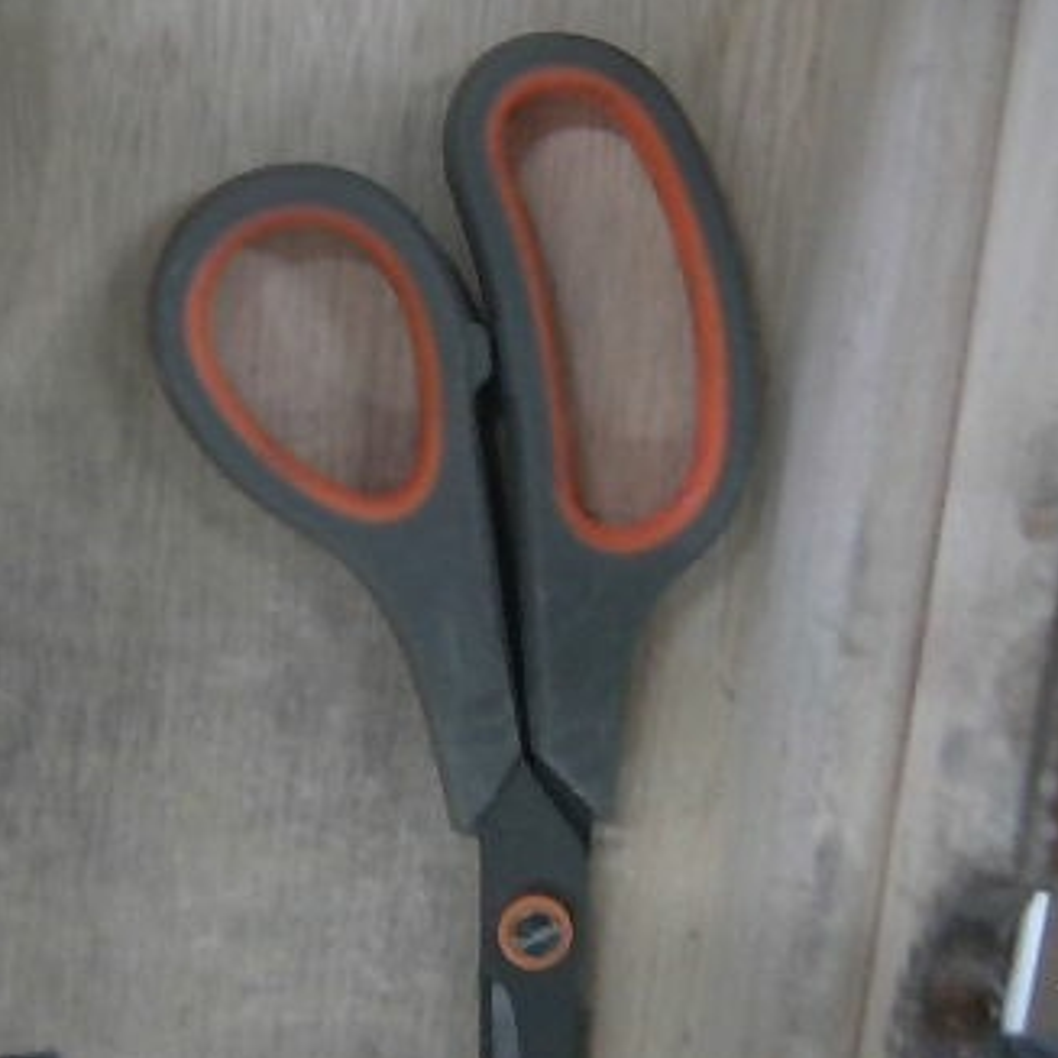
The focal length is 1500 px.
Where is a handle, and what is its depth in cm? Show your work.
Location: (596, 574)
Opposite edges: (507, 434), (751, 400)
Size in pixels = sqrt((751 - 507)^2 + (434 - 400)^2) = 246 px
Actual size ≈ 3.3 cm
Depth = focal length * actual size / size in pixels = 1500 * 3.3 / 246 = 20.1 cm
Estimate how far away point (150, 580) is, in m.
0.21
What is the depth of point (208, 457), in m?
0.20
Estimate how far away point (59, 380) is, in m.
0.20
